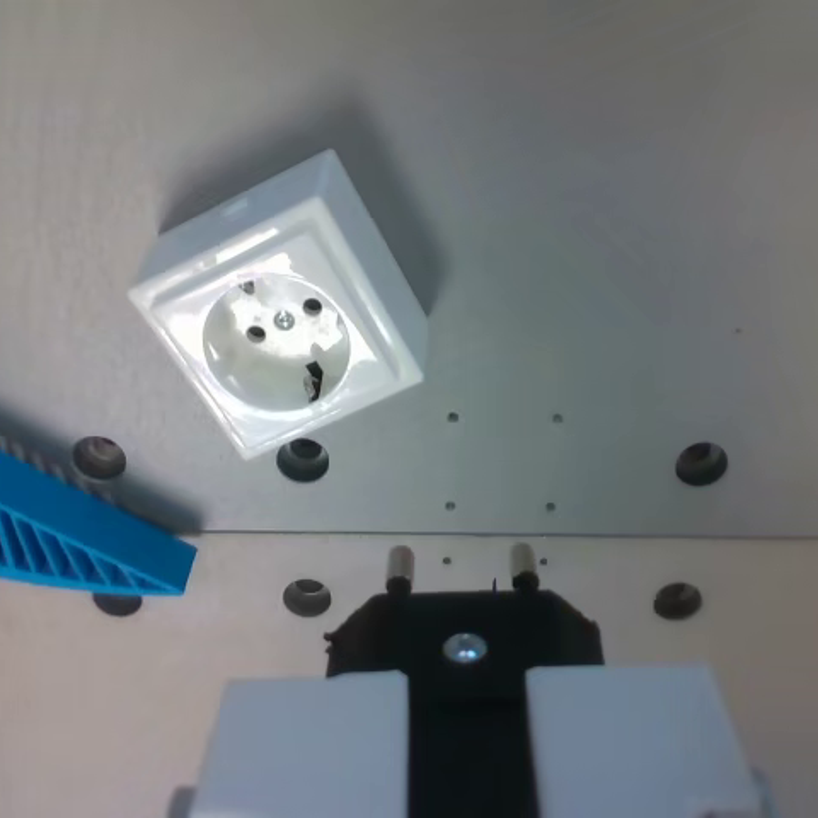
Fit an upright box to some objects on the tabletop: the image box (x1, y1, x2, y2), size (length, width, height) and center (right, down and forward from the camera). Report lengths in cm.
1. white power socket: [130, 152, 428, 458], [6.1, 6.0, 5.1], [-3.4, -3.3, 30.5] cm

